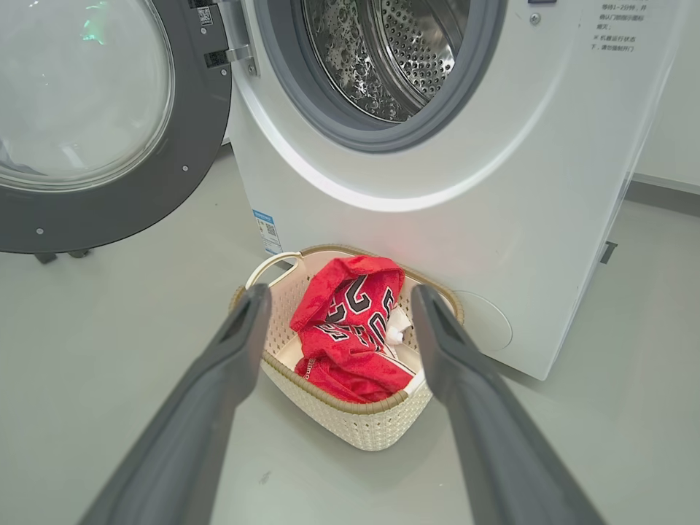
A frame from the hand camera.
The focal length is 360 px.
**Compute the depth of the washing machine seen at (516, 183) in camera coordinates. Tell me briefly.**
Maybe 14.9 in.

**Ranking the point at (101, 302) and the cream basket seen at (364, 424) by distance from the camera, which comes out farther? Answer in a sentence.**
The point at (101, 302) is the farther one.

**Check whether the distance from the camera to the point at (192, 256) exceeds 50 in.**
no

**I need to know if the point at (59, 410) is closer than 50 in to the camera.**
yes

